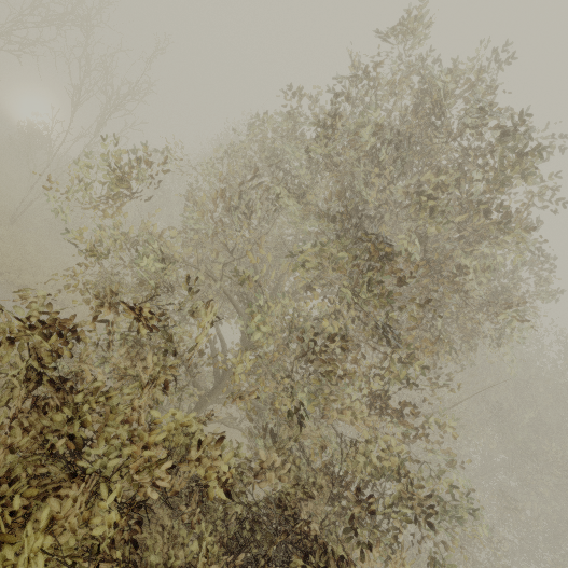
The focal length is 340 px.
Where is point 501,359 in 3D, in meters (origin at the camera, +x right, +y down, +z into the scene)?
(4.79, 1.65, 8.01)

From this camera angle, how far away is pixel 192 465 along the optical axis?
313 centimetres

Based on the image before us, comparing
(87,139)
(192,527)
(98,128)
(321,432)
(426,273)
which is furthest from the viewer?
(87,139)

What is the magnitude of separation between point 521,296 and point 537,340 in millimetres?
10651

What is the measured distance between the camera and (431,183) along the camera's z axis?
4.90 meters

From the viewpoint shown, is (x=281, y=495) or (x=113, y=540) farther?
(x=281, y=495)

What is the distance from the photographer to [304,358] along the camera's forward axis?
23.0 ft

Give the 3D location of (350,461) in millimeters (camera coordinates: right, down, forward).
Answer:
(991, 2678, 5379)

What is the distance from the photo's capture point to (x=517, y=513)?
15465mm

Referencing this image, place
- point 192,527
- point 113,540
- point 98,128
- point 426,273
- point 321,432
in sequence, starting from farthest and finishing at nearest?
point 98,128 → point 321,432 → point 426,273 → point 192,527 → point 113,540

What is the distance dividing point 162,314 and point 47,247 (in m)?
17.6

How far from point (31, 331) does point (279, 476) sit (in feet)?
10.3

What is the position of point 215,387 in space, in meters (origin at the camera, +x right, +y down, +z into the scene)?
(-1.82, 2.68, 8.99)

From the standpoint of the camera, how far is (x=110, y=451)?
3.21 metres

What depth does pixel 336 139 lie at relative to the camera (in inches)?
201

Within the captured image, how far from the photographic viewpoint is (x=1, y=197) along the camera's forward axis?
54.1 ft

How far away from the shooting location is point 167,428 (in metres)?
3.14

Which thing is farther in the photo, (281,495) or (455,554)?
(455,554)

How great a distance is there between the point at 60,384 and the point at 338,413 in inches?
143

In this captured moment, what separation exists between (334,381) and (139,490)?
150 inches

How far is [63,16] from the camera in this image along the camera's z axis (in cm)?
1385

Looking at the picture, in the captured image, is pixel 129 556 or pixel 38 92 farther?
pixel 38 92
